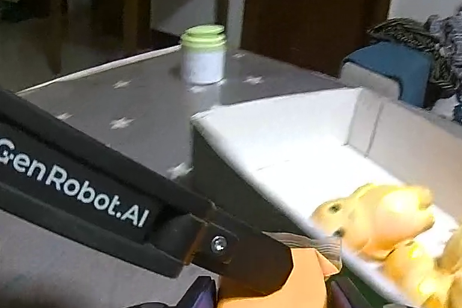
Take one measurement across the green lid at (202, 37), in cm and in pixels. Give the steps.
Actual span: about 6.2 cm
Endpoints: (180, 40), (224, 35)
Span in pixels = sqrt((224 - 180)^2 + (40 - 35)^2) = 44 px
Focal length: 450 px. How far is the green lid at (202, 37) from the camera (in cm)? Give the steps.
Depth = focal length * actual span / span in pixels = 450 * 6.2 / 44 = 63.4 cm
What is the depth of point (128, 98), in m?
0.545
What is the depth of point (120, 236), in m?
0.091
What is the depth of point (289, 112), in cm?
40.3
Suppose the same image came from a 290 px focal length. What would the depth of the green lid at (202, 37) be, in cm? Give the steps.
Depth = focal length * actual span / span in pixels = 290 * 6.2 / 44 = 40.9 cm
